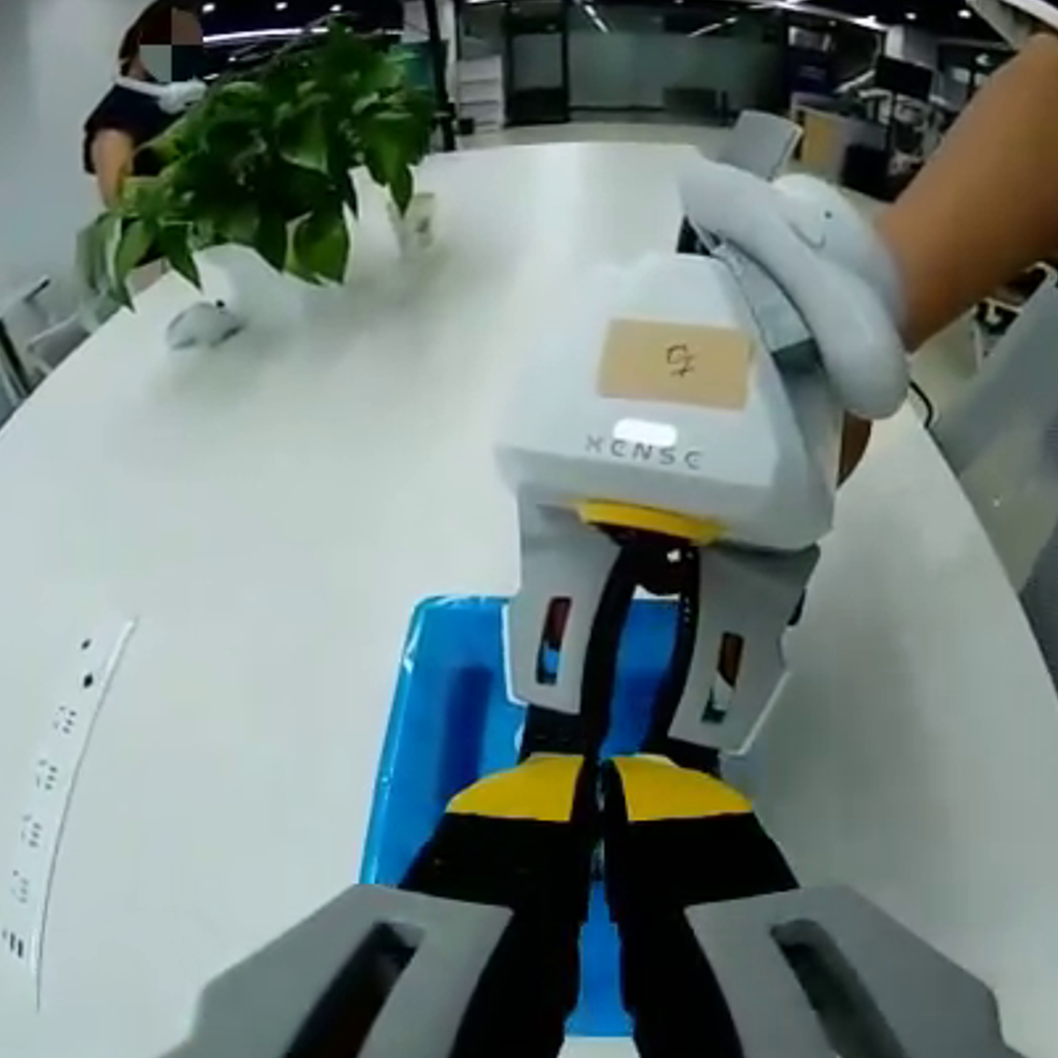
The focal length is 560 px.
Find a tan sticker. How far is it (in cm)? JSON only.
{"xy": [692, 365], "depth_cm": 8.8}
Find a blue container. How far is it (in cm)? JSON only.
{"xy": [452, 734], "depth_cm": 22.8}
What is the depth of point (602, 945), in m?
0.17
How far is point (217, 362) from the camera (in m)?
0.50
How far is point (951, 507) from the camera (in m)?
0.33
